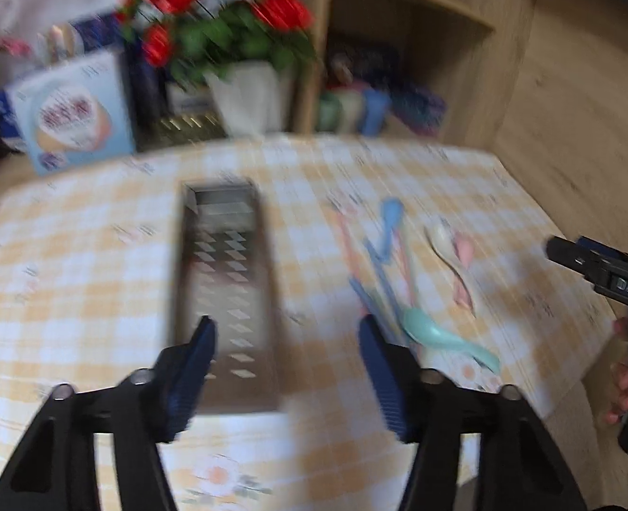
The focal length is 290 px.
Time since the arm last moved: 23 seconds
Can you estimate how far the spot at (462,83) is from the spot at (342,161) (centimetres)?
42.7 centimeters
What is the Euclidean distance between the spot at (292,186) and the metal tray @ (224,289) (centimetres)?
21.0 centimeters
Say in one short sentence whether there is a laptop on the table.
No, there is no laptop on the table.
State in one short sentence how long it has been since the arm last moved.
It has been 23 seconds since the arm last moved.
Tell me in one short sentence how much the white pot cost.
I can't tell what the pot cost from a photo.
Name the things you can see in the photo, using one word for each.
Tray, spoons, tablecloth, flowers, pot, box, shelf, gripper, hand
